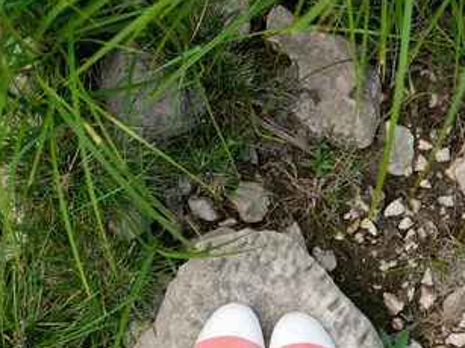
How far off is point (149, 268) from the limestone rock seen at (329, 83), in feet? Tell me briefly. Roughly 1 foot.
What depth does the camera see the white toe cap seen at (234, 324) at, in feet? Tell me briefly. Looks like 4 feet.
Quick one: depth of the limestone rock seen at (329, 83), in feet? Tell me briefly. 4 feet from the camera.
Compute the depth of point (194, 129) in camera coordinates. Use feet. Tell me briefly. 4 feet.
Looking at this photo, what's the depth of point (114, 268), in feet? Tell me briefly. The camera is 4 feet from point (114, 268).
Distance of point (187, 274) from the lens, in feet? Tell me briefly. Approximately 4 feet.
depth of point (149, 268)
Use feet. Tell me briefly. About 4 feet.
